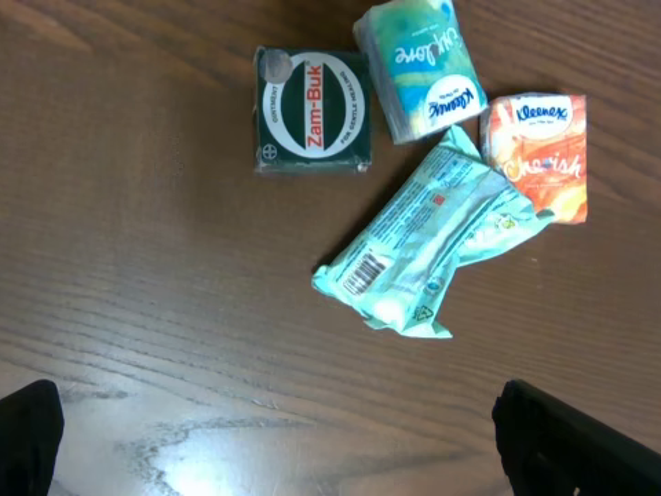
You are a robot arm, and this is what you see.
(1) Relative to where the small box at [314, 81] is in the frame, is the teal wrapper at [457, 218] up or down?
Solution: down
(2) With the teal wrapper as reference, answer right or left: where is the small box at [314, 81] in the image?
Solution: left
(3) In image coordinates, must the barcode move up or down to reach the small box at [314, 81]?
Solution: up
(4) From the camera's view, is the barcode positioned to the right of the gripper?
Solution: yes
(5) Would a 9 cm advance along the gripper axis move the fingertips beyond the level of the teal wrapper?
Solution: no
